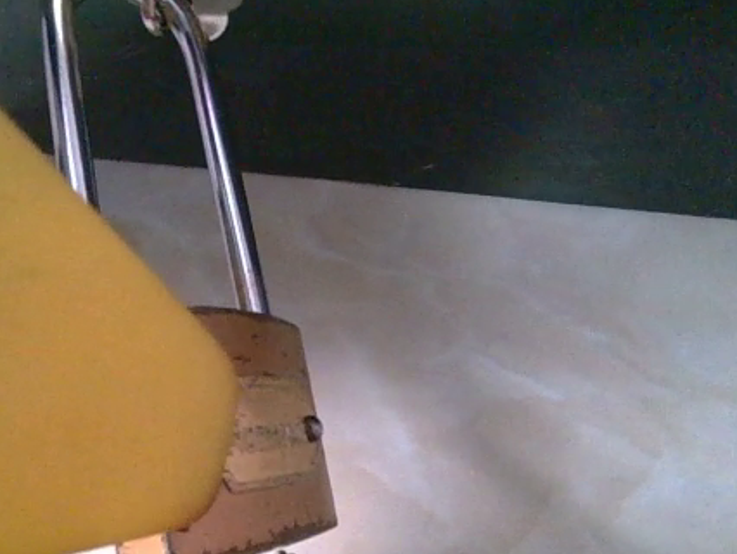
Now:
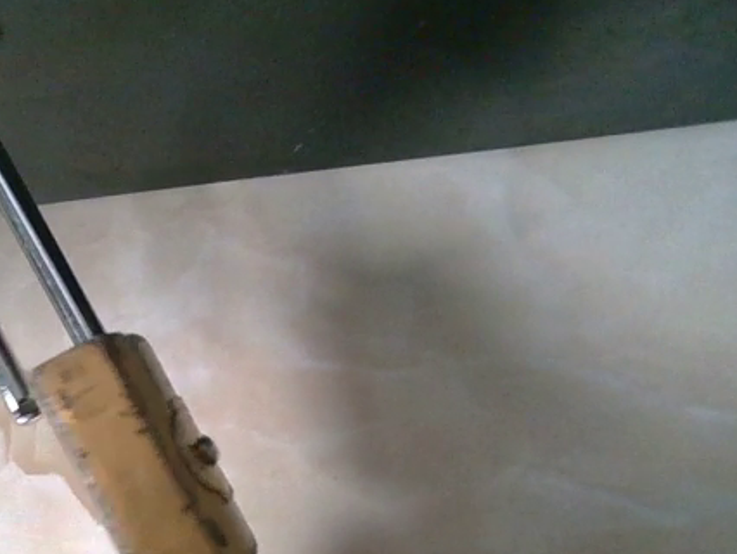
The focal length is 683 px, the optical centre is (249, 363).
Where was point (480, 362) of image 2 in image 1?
[450, 276]
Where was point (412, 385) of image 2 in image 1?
[396, 282]
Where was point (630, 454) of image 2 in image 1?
[538, 352]
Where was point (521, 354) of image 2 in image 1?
[481, 275]
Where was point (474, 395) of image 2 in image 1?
[441, 297]
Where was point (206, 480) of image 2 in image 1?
moved
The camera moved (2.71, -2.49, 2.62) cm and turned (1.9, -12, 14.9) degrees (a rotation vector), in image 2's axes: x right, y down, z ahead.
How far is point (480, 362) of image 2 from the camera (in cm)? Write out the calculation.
Match in image 1: (450, 276)
Lens distortion: small
Corrected for the turn = (450, 276) rotated by (-1.9, 12, -14.9) degrees = (585, 220)
Disparity in y = 220 − 362 = -142 px
Pixels from centre = 220 − 363 = -143 px
Depth = (focal length × move down − pixels from centre × move ahead) / disparity = (683 × (-2.49) − (-143) × 2.62) / (-142) = (-1700.67 − (-374.66)) / (-142) = -1326.01 / (-142) = 9.3 cm
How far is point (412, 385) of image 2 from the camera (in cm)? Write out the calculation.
Match in image 1: (396, 282)
Lens distortion: small
Corrected for the turn = (396, 282) rotated by (-1.9, 12, -14.9) degrees = (527, 244)
Disparity in y = 244 − 385 = -141 px
Pixels from centre = 244 − 363 = -119 px
Depth = (focal length × move down − pixels from centre × move ahead) / disparity = (683 × (-2.49) − (-119) × 2.62) / (-141) = (-1700.67 − (-311.78)) / (-141) = -1388.89 / (-141) = 9.9 cm
